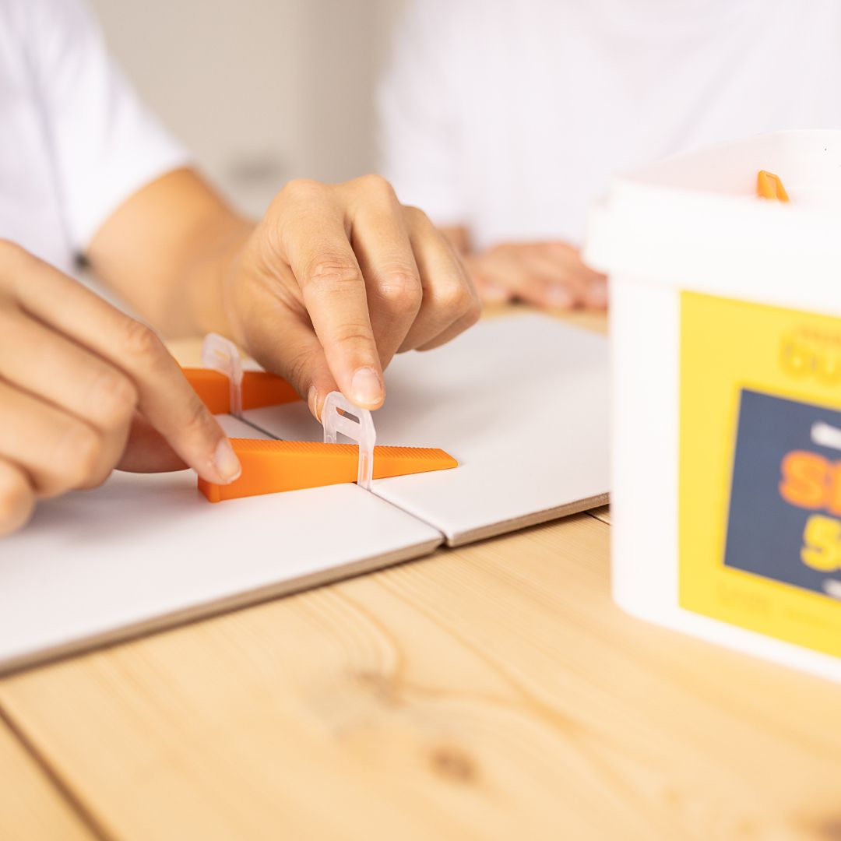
- Work out how far the clear plastic leveling clip near (351, 430) is from the camera's viewpoint.
- 510 millimeters
- What is the length of the clear plastic leveling clip near (351, 430) at its widest or tallest, whichever is longer?
- 36 millimeters
- How far is the white ceramic tile near (492, 427) from the clear plastic leveling clip near (351, 430)?
- 70 millimeters
